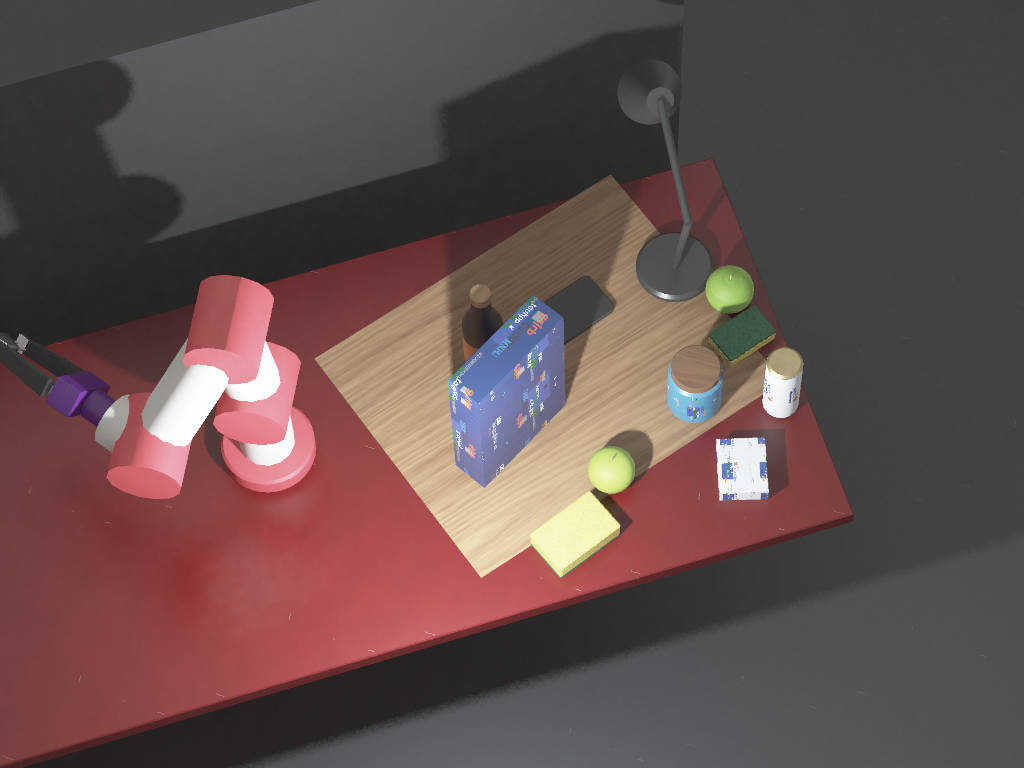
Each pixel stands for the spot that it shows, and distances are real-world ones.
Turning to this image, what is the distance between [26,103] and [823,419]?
1549 millimetres

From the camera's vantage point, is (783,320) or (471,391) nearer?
(471,391)

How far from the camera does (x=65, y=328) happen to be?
515.2 cm

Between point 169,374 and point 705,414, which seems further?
point 705,414

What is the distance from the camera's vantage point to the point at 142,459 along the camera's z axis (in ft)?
14.40

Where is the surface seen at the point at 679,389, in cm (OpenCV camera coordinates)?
(24.4, 0.8, 464.4)

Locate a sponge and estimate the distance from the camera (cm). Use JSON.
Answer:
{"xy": [742, 335], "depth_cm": 475.6}

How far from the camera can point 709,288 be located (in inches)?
187.59

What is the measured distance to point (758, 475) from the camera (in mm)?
4649

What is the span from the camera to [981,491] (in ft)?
17.49

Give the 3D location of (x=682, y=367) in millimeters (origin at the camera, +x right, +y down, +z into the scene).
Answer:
(248, -24, 4641)

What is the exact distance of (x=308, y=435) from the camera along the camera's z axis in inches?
184.56

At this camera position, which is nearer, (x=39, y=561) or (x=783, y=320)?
(x=39, y=561)

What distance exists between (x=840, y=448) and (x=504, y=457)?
905 mm

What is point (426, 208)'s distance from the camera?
16.955 feet

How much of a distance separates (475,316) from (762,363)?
1.514 ft

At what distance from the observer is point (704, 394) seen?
464.0 centimetres

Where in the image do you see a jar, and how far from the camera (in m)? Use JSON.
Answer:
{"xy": [695, 384], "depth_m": 4.628}

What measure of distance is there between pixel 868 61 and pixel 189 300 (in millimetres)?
1349
